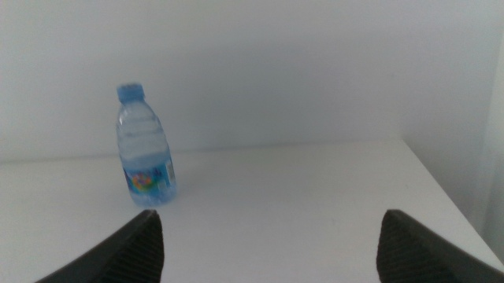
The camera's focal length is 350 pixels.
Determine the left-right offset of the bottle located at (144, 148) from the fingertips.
left by 5.9 in
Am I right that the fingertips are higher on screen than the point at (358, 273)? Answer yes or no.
yes
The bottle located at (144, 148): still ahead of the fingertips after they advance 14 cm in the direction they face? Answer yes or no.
yes
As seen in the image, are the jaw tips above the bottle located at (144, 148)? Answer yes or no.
no
